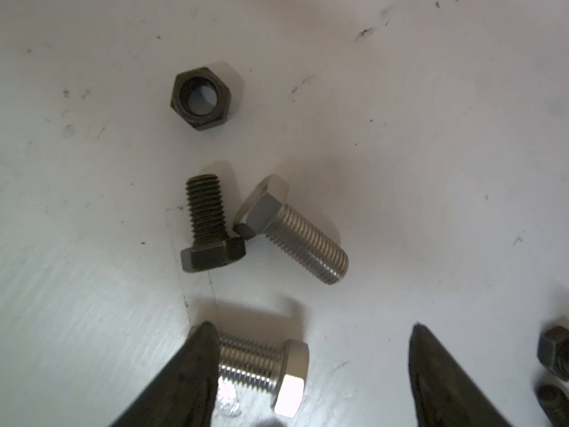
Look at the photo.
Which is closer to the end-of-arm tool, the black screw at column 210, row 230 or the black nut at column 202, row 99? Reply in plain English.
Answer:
Closest is the black screw.
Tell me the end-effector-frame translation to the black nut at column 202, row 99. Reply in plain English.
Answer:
Move 1.8 inches to the left, 2.2 inches up and 2.6 inches forward.
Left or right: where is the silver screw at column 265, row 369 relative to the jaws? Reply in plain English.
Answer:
Left, judging by the image.
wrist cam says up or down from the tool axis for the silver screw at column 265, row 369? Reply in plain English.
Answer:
Nudge it down.
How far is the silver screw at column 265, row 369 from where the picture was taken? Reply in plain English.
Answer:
Close to 4.7 inches.
